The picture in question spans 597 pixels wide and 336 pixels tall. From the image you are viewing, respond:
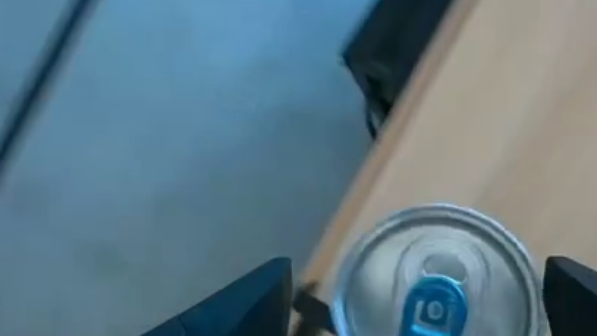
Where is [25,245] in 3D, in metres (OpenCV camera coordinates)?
(-0.777, 0.227, 1.476)

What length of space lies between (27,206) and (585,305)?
1.65 meters

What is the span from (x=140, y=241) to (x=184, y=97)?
16.30 inches

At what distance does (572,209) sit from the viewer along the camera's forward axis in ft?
0.72

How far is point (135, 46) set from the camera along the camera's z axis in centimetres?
147.9

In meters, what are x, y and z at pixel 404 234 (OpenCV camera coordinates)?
(0.026, 0.016, 0.112)

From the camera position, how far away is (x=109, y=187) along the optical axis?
55.91 inches

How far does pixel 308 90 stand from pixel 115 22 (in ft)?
2.13

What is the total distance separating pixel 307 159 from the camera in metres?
1.25

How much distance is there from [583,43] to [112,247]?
1.36 m

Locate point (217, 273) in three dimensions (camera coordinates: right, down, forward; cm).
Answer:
(-20.6, 27.7, 127.0)

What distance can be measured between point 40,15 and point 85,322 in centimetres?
95.7

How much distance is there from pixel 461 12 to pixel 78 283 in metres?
1.40

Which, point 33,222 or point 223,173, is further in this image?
point 33,222

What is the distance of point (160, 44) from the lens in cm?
145.3

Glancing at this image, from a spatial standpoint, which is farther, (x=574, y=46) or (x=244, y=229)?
(x=244, y=229)

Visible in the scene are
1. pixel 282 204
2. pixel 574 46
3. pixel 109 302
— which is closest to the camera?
pixel 574 46

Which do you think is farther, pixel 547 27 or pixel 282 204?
pixel 282 204

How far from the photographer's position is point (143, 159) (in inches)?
55.18

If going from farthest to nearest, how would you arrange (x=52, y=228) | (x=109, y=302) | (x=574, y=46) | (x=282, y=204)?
(x=52, y=228) → (x=109, y=302) → (x=282, y=204) → (x=574, y=46)

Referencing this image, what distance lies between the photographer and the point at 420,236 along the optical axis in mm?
110

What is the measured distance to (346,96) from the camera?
4.094 ft

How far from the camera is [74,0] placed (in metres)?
1.60
